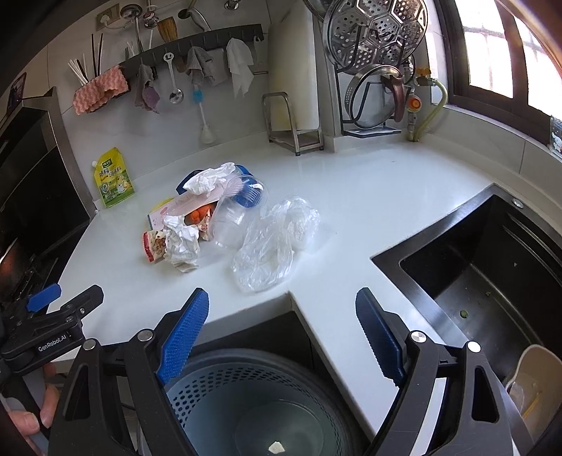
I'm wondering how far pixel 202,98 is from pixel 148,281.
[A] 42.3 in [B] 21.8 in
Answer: B
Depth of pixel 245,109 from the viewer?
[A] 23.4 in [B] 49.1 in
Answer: A
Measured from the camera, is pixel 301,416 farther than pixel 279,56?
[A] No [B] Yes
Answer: A
